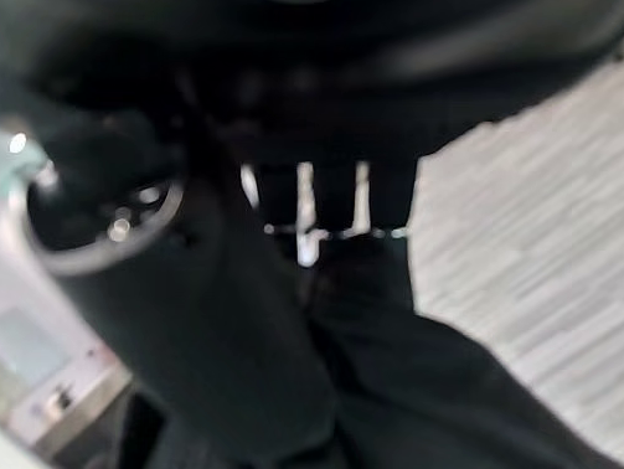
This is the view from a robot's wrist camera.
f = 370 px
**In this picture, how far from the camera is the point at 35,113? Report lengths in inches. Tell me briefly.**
From where the picture was taken, the point at 35,113 is about 2.7in away.

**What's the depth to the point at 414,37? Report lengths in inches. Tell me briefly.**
The point at 414,37 lies at roughly 2.4in from the camera.

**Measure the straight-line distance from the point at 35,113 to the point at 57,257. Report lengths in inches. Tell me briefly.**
The point at 35,113 and the point at 57,257 are 1.0in apart.

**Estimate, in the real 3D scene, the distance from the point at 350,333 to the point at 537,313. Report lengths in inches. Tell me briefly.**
Taking depth into account, the point at 350,333 and the point at 537,313 are 51.5in apart.

